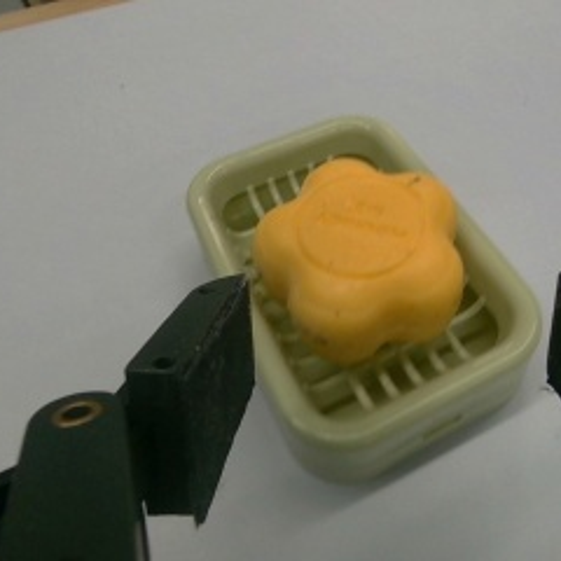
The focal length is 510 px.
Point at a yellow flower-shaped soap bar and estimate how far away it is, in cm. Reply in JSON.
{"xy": [356, 258], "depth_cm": 14.1}
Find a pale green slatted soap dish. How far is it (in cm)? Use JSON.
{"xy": [354, 440], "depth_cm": 13.5}
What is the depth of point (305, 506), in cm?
15.3
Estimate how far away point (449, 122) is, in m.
0.249
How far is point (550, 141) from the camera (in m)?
0.239
